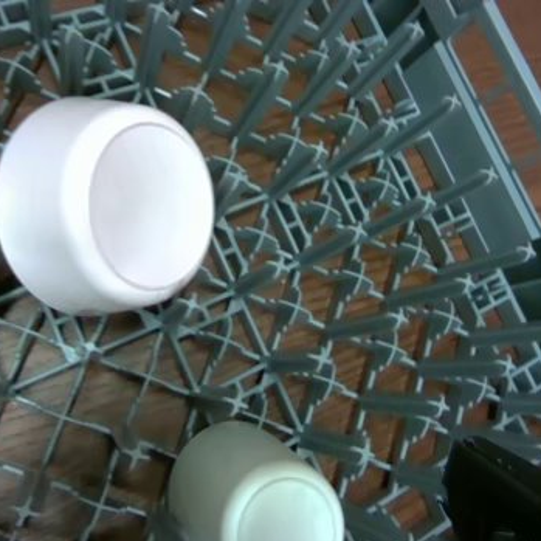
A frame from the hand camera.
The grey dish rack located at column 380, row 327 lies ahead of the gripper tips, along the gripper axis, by 18 centimetres.
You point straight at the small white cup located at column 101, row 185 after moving 5 centimetres to the left and 1 centimetre up.
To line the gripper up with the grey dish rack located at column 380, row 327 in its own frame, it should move 10 centimetres to the right and 8 centimetres down.
